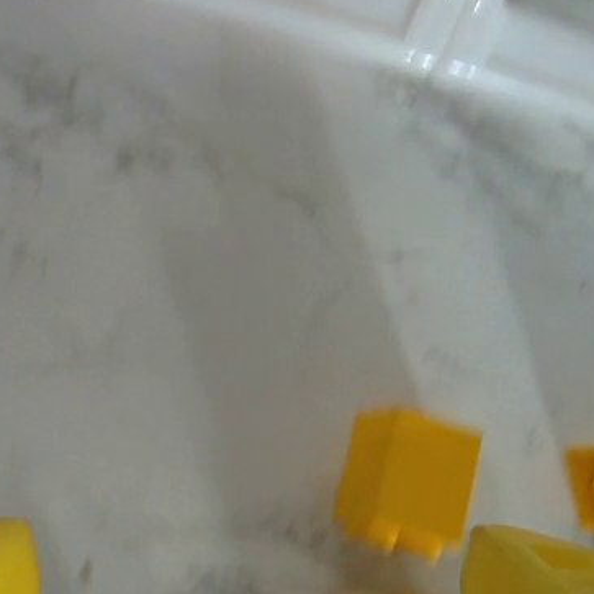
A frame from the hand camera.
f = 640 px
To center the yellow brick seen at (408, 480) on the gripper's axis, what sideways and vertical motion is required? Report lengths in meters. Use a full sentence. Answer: The alignment correction needed for the yellow brick seen at (408, 480) in the gripper frame is 0.048 meters right and 0.059 meters down.
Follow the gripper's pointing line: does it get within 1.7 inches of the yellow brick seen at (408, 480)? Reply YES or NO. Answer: NO.
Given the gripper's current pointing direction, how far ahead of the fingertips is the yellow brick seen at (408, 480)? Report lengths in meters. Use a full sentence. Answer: Depth-wise, along the approach, the yellow brick seen at (408, 480) lies in front of the fingers by 0.087 meters.
